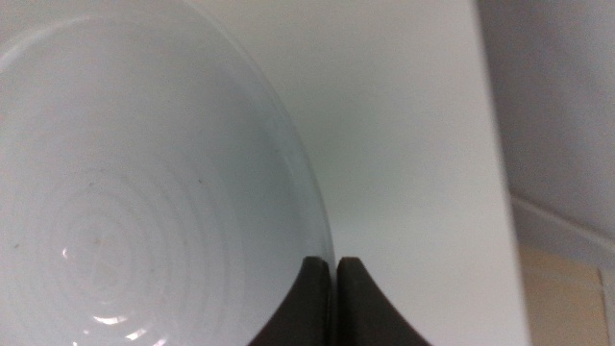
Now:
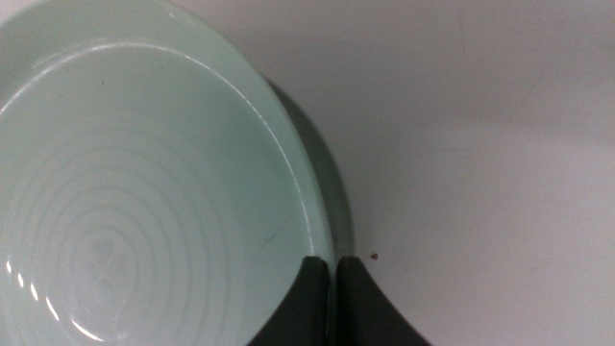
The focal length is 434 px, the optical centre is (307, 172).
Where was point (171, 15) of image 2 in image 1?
out of view
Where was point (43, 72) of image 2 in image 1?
out of view
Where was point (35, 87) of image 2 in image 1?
out of view
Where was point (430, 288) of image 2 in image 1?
out of view
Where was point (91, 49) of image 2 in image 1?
out of view
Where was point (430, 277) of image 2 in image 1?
out of view
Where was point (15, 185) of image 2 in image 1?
out of view
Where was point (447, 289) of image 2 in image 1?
out of view
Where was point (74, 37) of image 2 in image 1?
out of view
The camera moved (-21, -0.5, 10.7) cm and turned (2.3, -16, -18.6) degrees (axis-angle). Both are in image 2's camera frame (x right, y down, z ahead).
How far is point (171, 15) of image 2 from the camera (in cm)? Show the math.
Same point in image 1: out of view, so can't triangulate
Estimated depth ≈ 21.1 cm
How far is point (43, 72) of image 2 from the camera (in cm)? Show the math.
Same point in image 1: out of view, so can't triangulate
Estimated depth ≈ 17.2 cm
